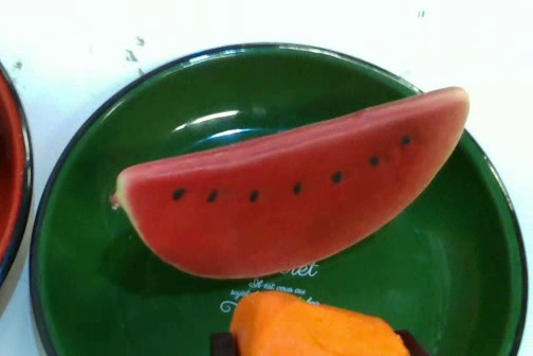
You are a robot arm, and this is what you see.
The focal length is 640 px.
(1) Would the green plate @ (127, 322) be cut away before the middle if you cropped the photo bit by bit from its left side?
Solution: Yes.
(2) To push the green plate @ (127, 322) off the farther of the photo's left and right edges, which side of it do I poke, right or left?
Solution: Left.
